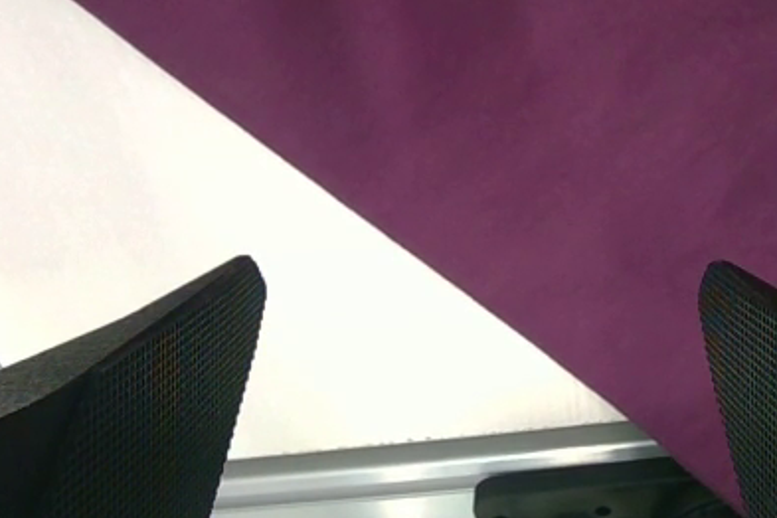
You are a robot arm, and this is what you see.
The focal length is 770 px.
Teleop check — nudging the hand 5.3 inches forward, would it still be short of the cloth at column 615, row 6?
no
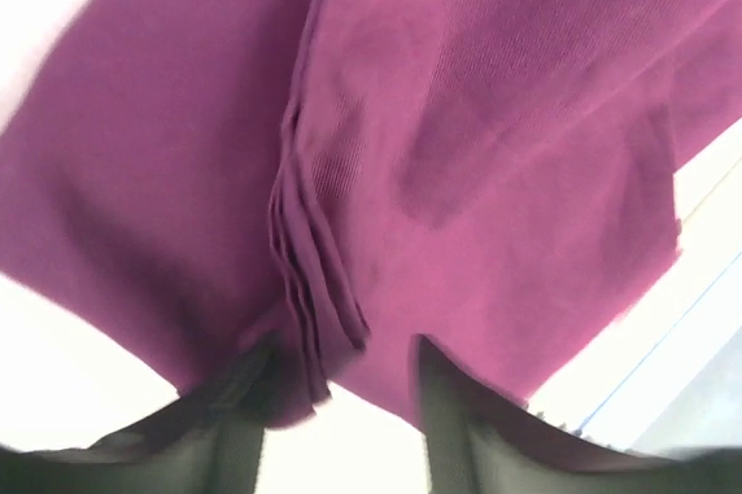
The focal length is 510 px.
Teleop check — nudging the hand 1 inch forward, would it still be short of the purple cloth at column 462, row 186?
yes
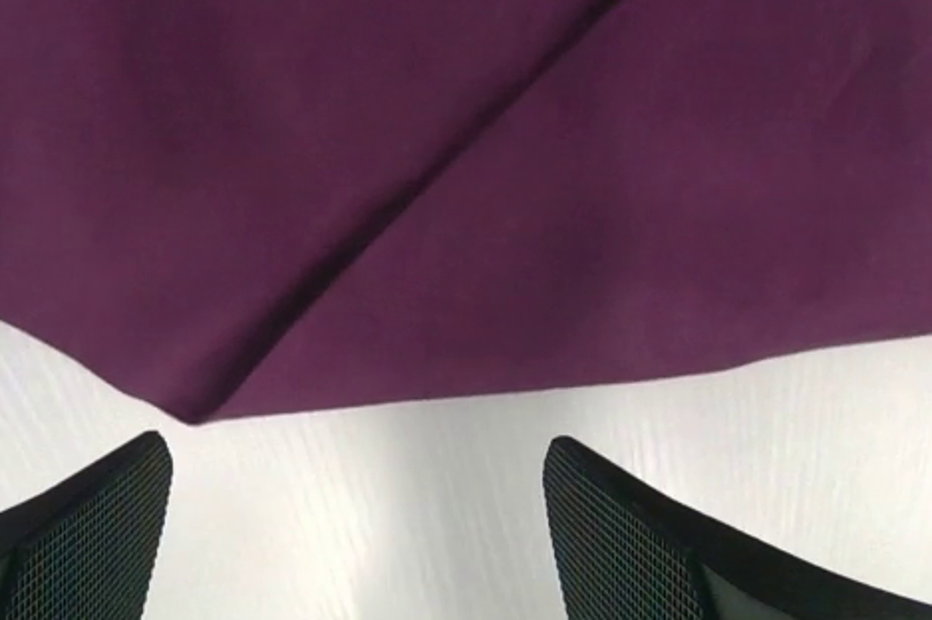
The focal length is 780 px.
Teleop check — nudging the hand 5 inches forward, would it still be short of the purple cloth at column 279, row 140?
no
